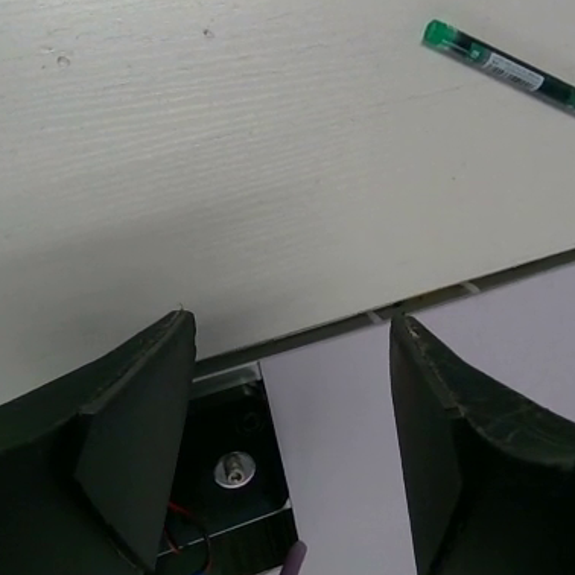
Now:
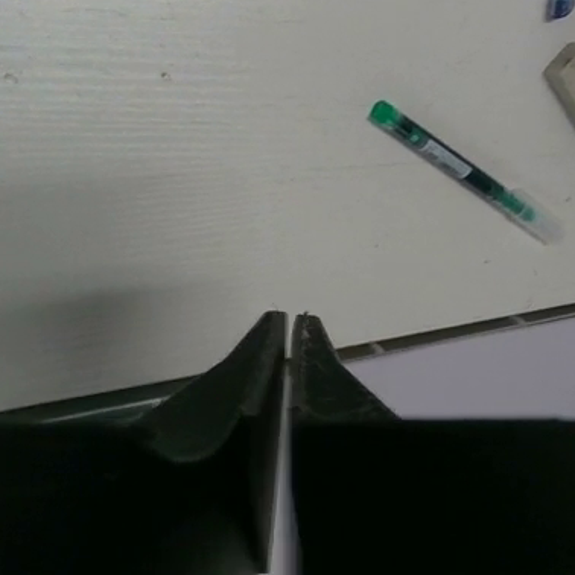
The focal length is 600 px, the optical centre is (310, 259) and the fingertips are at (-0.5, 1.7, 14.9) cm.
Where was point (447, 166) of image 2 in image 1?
[516, 79]
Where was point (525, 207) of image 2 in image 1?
out of view
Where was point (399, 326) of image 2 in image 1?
[492, 260]
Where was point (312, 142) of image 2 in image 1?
[367, 76]
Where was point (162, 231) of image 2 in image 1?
[230, 192]
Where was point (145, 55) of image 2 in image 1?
[184, 15]
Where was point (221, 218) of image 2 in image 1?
[287, 170]
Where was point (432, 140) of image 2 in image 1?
[495, 53]
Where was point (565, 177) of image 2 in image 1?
out of view
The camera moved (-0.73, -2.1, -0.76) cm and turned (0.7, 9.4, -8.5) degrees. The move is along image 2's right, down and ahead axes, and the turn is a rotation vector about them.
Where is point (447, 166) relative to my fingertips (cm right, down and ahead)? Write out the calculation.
In image 1: (516, 79)
Lens distortion: small
With the camera's turn undone = (516, 79) rotated by (-0.7, -9.4, 8.5) degrees = (433, 118)
Shift in y = 118 - 166 = -48 px
Pixels from centre = 118 - 259 = -141 px
Depth = (focal length · move down - pixels from centre · move ahead) / shift = (600 · (-2.1) - (-141) · (-0.76)) / (-48) = (-1260 - 107.16) / (-48) = -1367.16 / (-48) = 28.5 cm
Right of the camera = (x - centre x) · depth / focal length = (447 - 310) · 28.5 / 600 = 6.5 cm
Down from the camera = (y - centre y) · depth / focal length = (166 - 259) · 28.5 / 600 = -4.4 cm
Offset = (right, down, depth) - fingertips = (6.5, -4.4, 28.5) - (-0.5, 1.7, 14.9) = (7.0, -6.1, 13.6) cm
Would closing now pinch that exact spot? no
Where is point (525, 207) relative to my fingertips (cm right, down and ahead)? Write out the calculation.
In image 1: out of view, so can't triangulate
Depth ≈ 31.5 cm
Right of the camera = (x - centre x) · depth / focal length = (525 - 310) · 31.5 / 600 = 11.3 cm
Down from the camera = (y - centre y) · depth / focal length = (207 - 259) · 31.5 / 600 = -2.7 cm
Offset = (right, down, depth) - fingertips = (11.3, -2.7, 31.5) - (-0.5, 1.7, 14.9) = (11.8, -4.4, 16.6) cm
Would closing now pinch that exact spot? no
